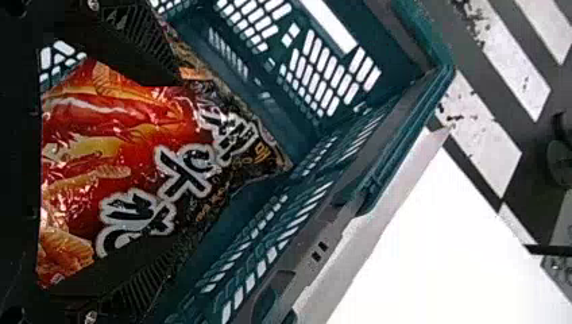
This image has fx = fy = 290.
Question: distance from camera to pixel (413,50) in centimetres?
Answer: Roughly 18.9 centimeters

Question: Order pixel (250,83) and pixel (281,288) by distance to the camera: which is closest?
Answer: Pixel (281,288)

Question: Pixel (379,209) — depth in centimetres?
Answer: Roughly 32.7 centimeters

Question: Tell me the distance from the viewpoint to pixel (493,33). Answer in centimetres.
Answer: Roughly 194.4 centimeters

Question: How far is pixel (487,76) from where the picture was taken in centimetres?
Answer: Roughly 181.1 centimeters

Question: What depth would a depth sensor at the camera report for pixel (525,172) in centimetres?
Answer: Roughly 176.7 centimeters

